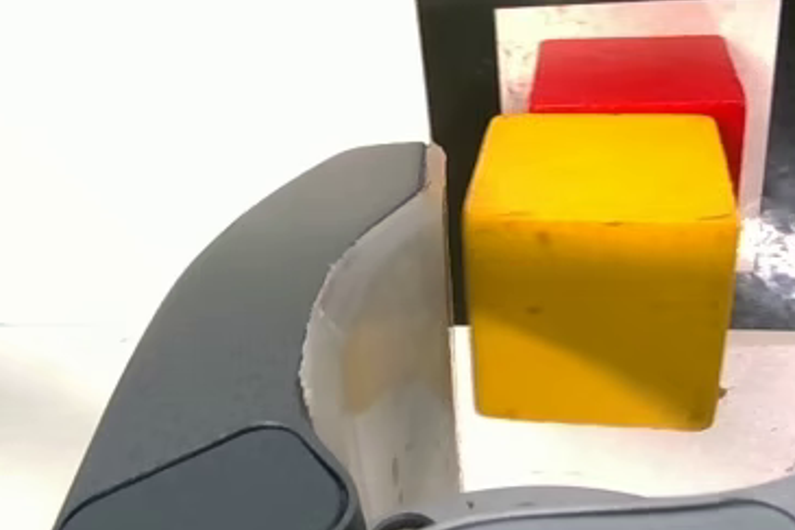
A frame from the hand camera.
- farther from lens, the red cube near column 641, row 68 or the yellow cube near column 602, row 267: The red cube.
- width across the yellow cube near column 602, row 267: 4.0 cm.
